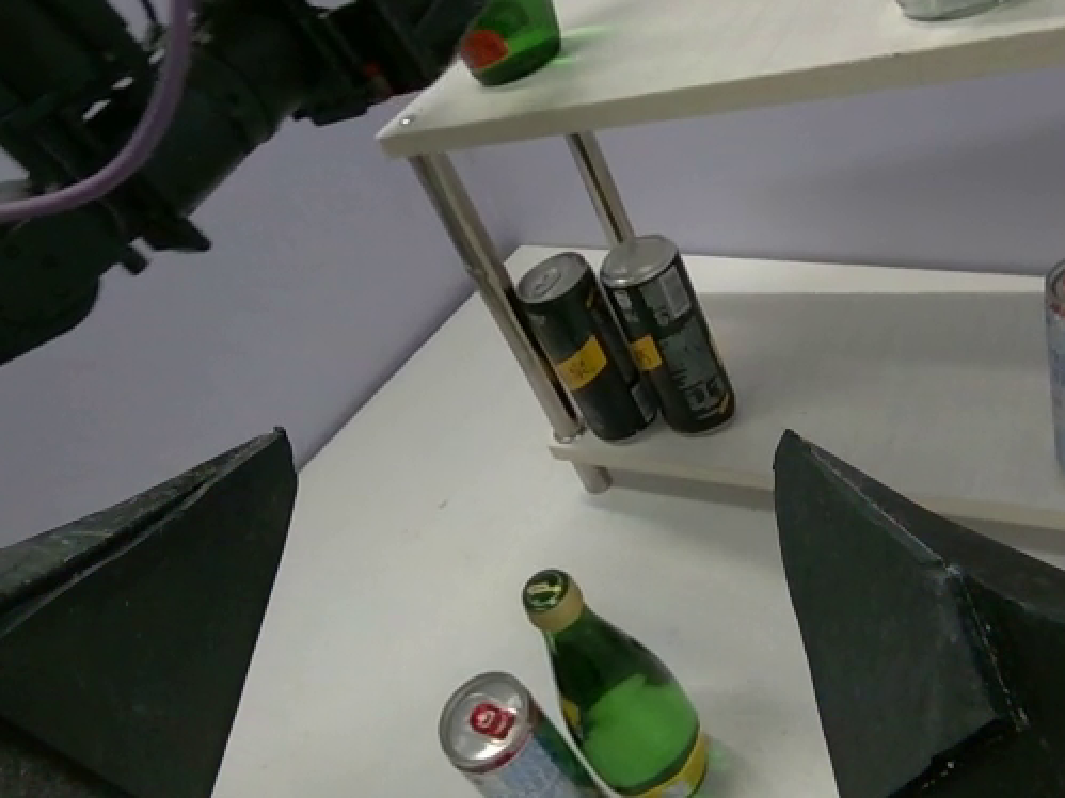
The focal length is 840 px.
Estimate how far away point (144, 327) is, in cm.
78.1
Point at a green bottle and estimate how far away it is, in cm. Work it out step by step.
Pixel: (630, 715)
Edges: (564, 718), (656, 657)
Apparent span = √((656 - 564)² + (718 - 657)²) = 110 px
Actual span ≈ 5.9 cm
Distance = focal length × actual span / apparent span = 840 × 5.9 / 110 = 45.1 cm
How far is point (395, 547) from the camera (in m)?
0.760
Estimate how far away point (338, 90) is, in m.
0.418
